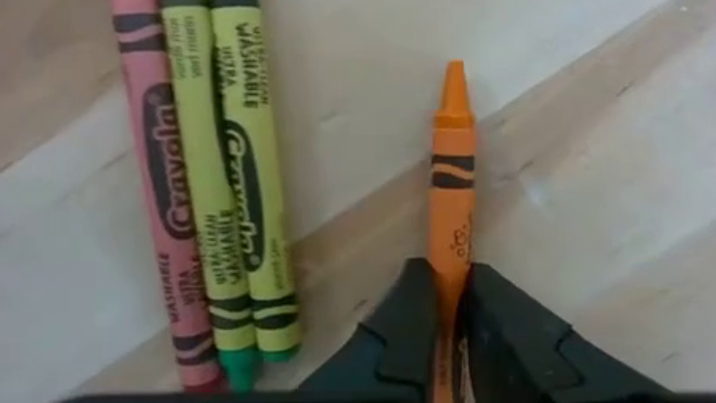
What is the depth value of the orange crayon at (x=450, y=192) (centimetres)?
Looks like 9.3 cm.

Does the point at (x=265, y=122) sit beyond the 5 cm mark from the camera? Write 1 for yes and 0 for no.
1

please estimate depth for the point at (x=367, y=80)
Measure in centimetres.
I'd say 9.7 cm.

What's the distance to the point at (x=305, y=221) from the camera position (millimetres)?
103 mm or so.

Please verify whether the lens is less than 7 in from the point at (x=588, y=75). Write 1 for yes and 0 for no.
1

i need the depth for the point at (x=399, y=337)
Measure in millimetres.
Approximately 71 mm.

